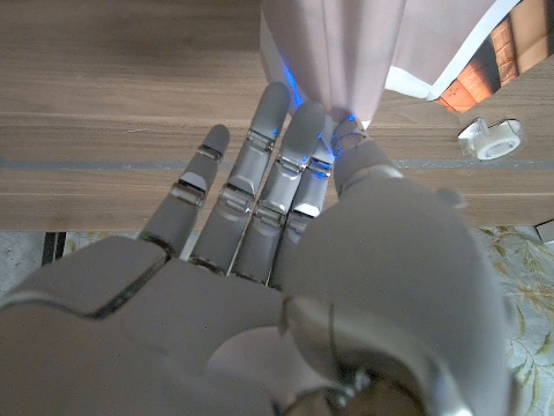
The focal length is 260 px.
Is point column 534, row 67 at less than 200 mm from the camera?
No
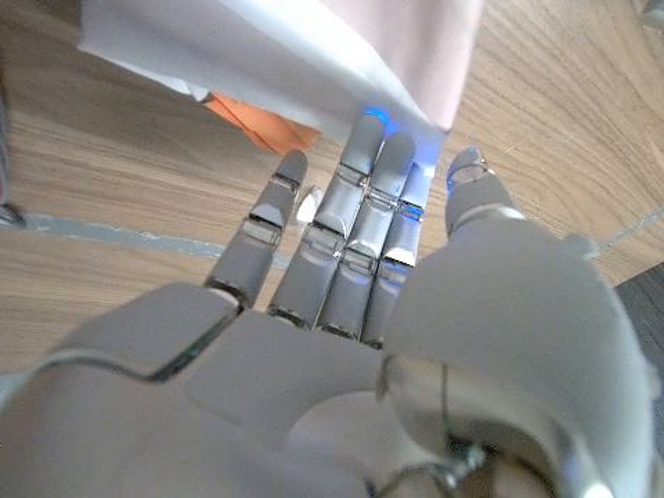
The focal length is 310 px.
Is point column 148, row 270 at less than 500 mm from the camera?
Yes
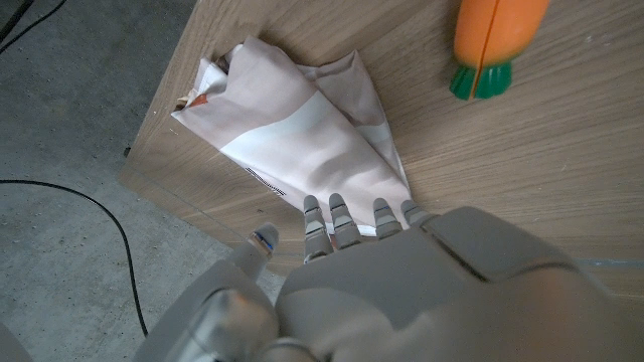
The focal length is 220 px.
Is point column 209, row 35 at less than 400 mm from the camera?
Yes
